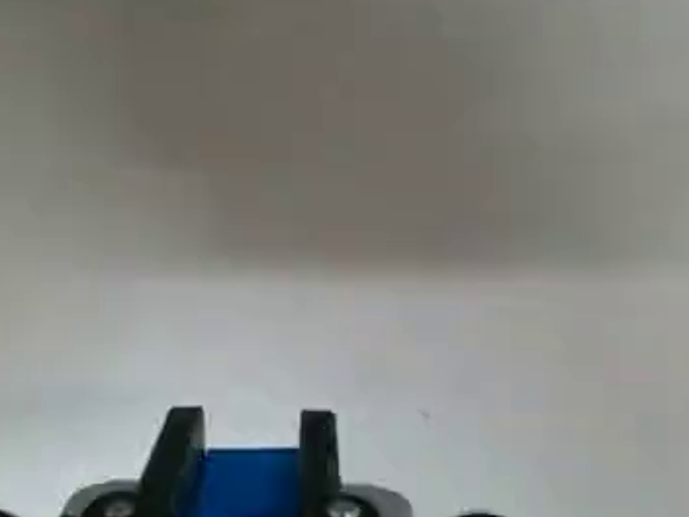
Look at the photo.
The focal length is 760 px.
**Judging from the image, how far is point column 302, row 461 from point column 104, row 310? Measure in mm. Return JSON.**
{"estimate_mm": 108}

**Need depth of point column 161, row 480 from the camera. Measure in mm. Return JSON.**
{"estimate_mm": 121}

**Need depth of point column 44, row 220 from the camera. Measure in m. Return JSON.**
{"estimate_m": 0.202}

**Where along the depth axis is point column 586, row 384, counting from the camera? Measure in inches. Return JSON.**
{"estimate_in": 9.3}

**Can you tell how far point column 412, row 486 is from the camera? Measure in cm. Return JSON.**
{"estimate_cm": 25.0}

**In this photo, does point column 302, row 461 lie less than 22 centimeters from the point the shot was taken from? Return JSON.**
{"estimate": true}

